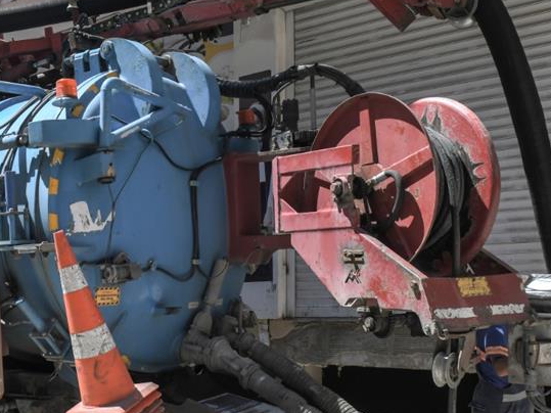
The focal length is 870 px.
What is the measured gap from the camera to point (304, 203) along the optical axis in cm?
488

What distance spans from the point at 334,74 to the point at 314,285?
327 centimetres

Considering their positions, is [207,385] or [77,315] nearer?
[77,315]

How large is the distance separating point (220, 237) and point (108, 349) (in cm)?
126

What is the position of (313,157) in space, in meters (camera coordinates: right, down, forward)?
(0.19, -0.25, 4.77)

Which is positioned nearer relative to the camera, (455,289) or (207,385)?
(455,289)

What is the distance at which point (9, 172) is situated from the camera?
474 cm

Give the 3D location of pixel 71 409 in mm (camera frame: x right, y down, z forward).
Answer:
(-1041, 1036, 4317)

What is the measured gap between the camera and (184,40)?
6891 millimetres

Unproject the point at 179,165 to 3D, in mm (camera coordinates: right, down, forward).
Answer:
(-561, -239, 5091)

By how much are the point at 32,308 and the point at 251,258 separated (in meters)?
1.41

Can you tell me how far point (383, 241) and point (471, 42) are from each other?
3.76m

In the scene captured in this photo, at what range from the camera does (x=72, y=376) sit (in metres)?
4.68

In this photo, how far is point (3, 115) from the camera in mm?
5252

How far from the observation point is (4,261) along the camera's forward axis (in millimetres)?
4786

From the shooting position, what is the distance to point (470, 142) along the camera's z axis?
4.84 metres

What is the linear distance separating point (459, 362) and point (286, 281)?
13.3ft

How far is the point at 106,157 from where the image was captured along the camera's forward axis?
463cm

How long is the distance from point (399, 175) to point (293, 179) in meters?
0.63

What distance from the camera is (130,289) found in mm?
4764
